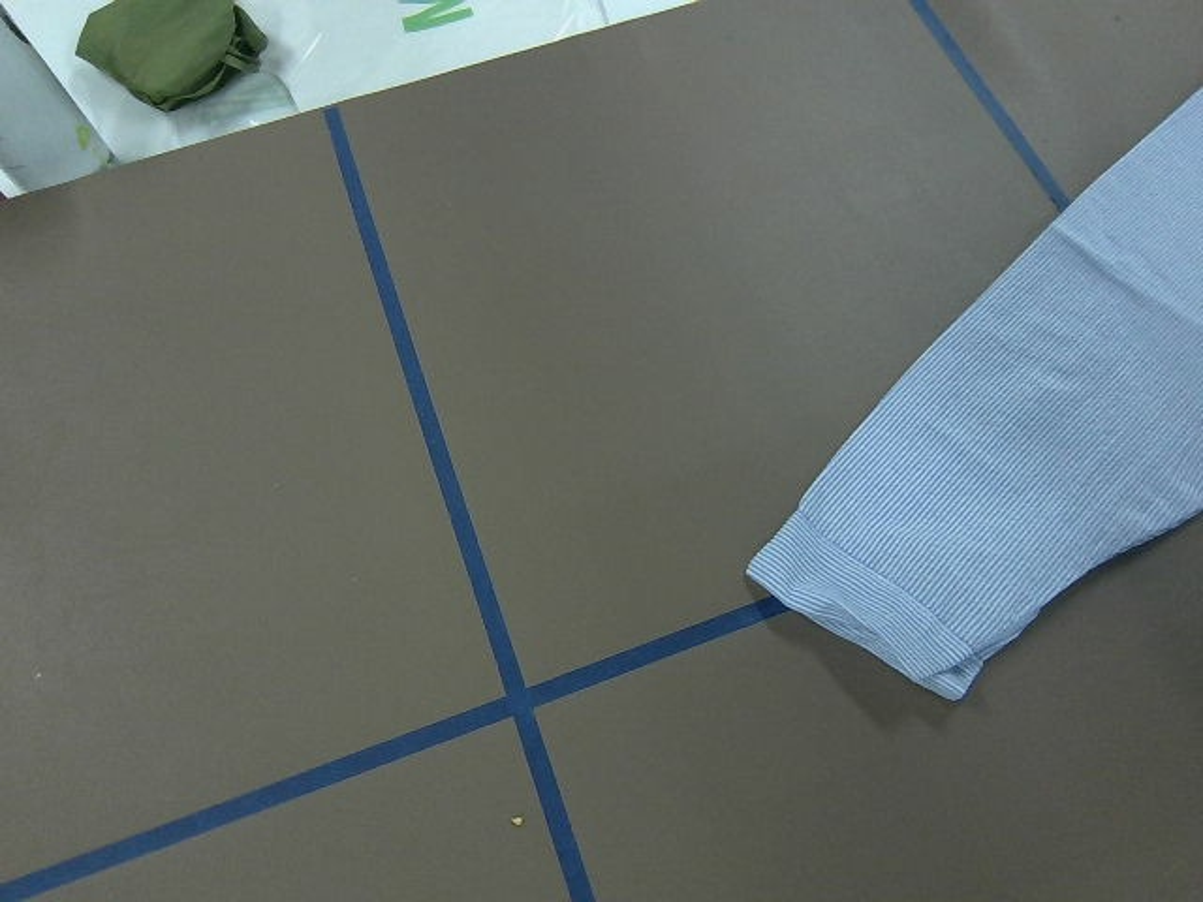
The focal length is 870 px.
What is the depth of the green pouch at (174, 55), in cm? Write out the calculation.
Physical span ≈ 13.9 cm
Endpoints: (78, 55), (258, 55)
Span in pixels = 258 − 78 = 180 px
Depth = focal length × physical span / span in pixels = 870 × 13.9 / 180 = 67.2 cm
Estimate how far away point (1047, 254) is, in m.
0.512
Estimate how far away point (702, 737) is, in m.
0.416
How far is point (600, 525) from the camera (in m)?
0.456
